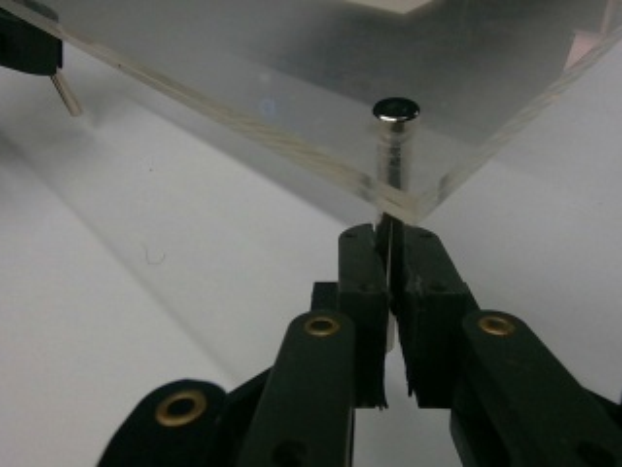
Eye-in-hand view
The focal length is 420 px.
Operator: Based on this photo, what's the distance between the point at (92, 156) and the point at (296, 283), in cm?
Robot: It's about 14.7 cm.
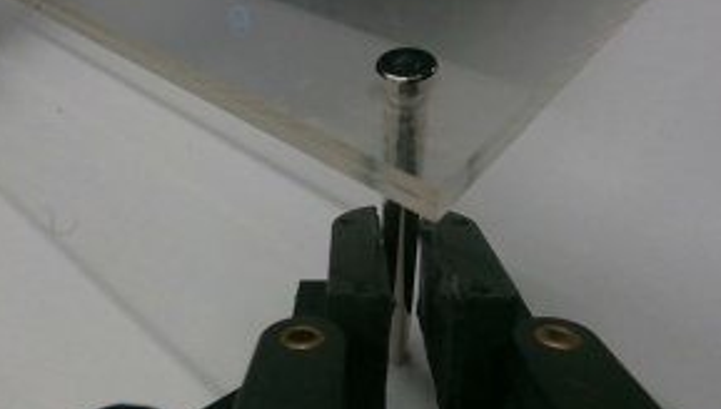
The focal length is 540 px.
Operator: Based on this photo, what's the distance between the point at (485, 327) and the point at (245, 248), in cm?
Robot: It's about 8.7 cm.
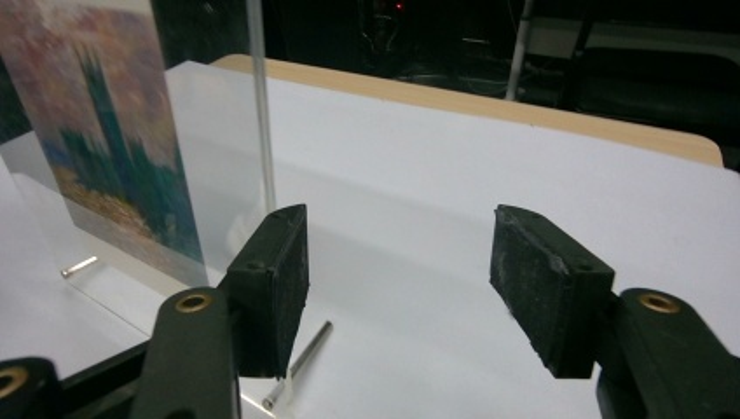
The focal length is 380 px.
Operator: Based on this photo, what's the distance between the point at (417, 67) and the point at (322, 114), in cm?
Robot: It's about 159.0 cm.
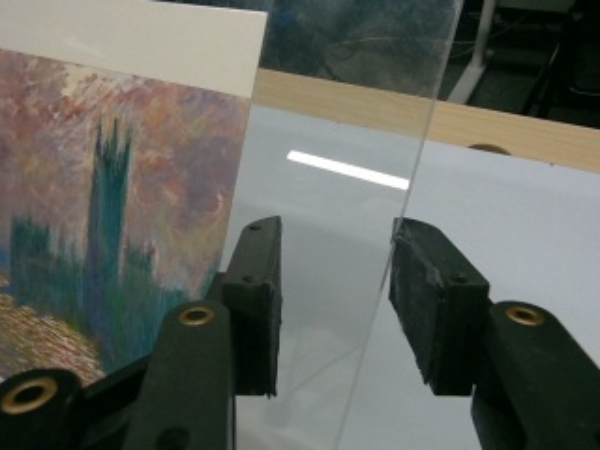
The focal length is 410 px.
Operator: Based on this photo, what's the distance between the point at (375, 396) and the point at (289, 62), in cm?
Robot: It's about 20.9 cm.
